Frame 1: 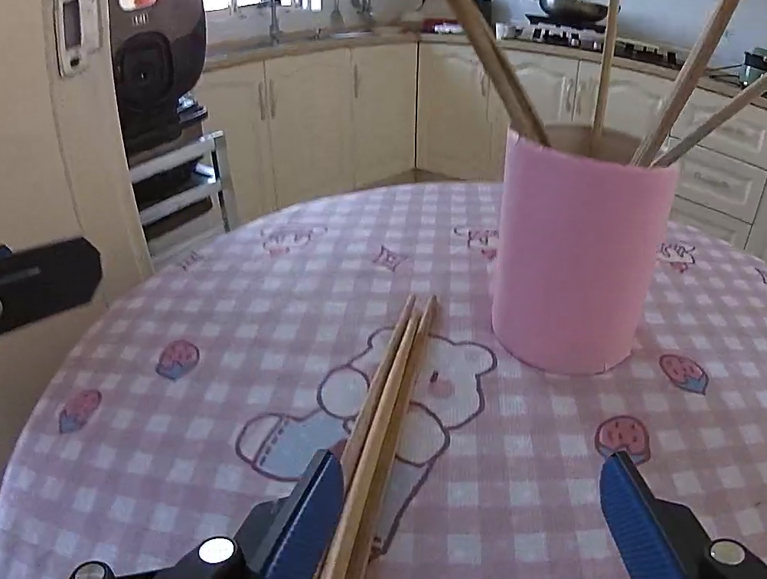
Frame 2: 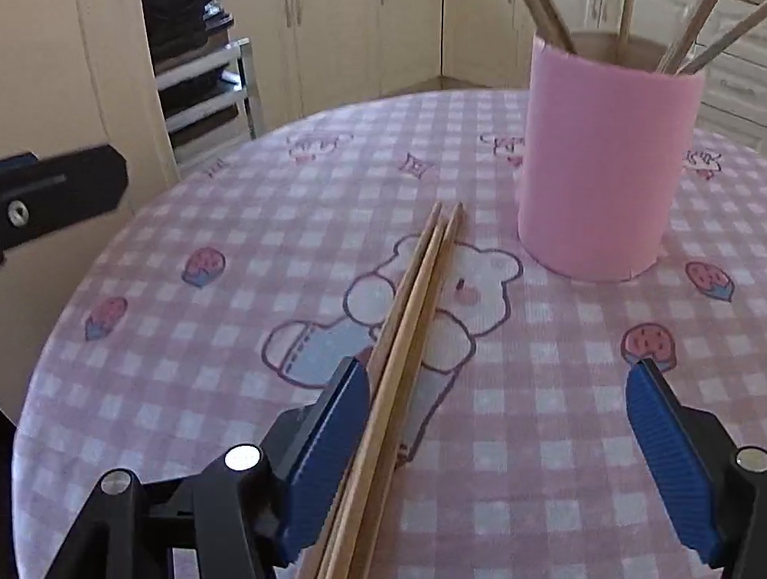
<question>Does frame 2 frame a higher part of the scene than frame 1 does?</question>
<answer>no</answer>
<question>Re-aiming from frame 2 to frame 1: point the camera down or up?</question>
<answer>up</answer>
